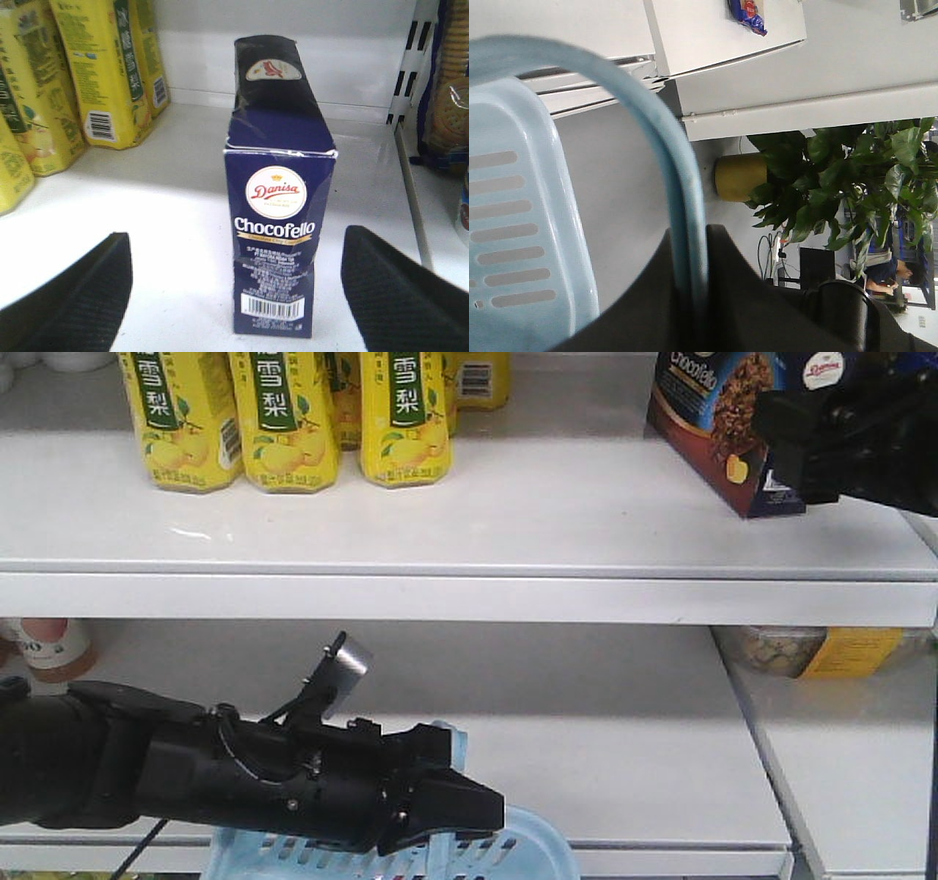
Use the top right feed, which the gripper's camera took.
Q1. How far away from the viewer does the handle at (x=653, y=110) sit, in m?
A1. Around 0.083 m.

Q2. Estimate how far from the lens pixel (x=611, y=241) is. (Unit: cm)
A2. Around 131.6 cm.

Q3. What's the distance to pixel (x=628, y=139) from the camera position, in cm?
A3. Around 142.0 cm.

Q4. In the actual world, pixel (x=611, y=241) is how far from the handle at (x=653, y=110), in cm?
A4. Around 130.2 cm.

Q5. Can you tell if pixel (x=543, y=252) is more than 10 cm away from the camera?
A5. Yes.

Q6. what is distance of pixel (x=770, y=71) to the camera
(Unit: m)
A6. Around 1.286 m.

